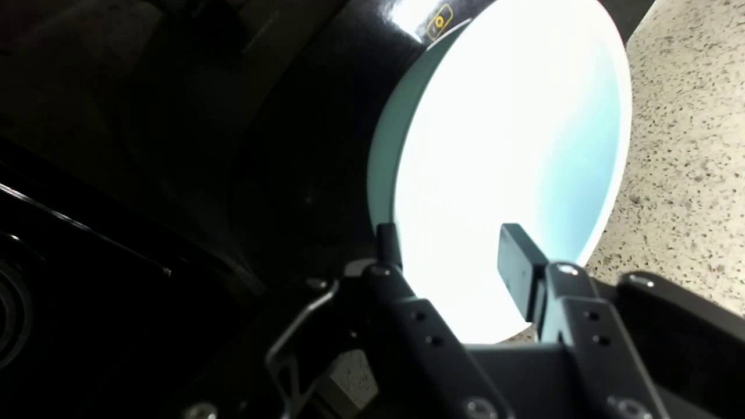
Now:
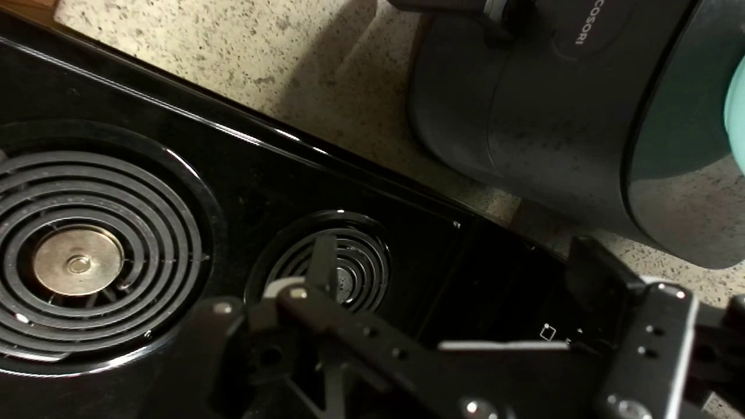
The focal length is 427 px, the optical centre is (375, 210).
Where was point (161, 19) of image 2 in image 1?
out of view
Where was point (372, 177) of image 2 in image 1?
[24, 181]
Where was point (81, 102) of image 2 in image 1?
out of view
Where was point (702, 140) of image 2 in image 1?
[352, 191]
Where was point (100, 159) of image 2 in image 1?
out of view
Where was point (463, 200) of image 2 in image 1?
[203, 247]
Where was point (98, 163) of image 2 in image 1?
out of view
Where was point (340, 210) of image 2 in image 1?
out of view
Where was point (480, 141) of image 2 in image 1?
[153, 157]
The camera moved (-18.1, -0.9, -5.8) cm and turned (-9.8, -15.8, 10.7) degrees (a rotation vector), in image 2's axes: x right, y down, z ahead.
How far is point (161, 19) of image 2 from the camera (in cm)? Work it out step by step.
In image 1: out of view, so can't triangulate
Depth ≈ 37.3 cm
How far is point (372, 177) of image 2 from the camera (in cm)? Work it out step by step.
In image 1: (24, 181)
Lens distortion: small
Without the rotation = (24, 181) rotated by (9.8, 15.8, -10.7) degrees = (179, 164)
Disparity in x = 179 - 372 = -193 px
Pixels from centre = 179 - 375 = -196 px
Depth = (focal length × move right - pixels from centre × move ahead) / disparity = (427 × (-18.1) - (-196) × (-5.8)) / (-193) = (-7728.7 - 1136.8) / (-193) = -8865.5 / (-193) = 45.9 cm
